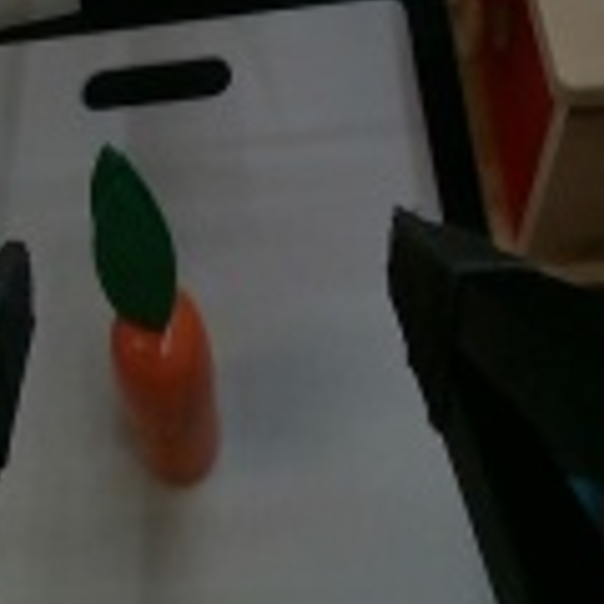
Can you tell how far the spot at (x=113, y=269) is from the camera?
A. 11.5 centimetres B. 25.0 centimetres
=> B. 25.0 centimetres
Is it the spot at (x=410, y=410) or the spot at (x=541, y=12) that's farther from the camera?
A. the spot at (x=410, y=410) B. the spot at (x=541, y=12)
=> A. the spot at (x=410, y=410)
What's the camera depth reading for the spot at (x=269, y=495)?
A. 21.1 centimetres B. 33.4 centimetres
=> B. 33.4 centimetres
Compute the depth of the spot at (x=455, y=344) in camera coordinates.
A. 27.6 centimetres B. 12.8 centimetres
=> B. 12.8 centimetres
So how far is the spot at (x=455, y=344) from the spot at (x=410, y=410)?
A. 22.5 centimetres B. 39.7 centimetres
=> A. 22.5 centimetres
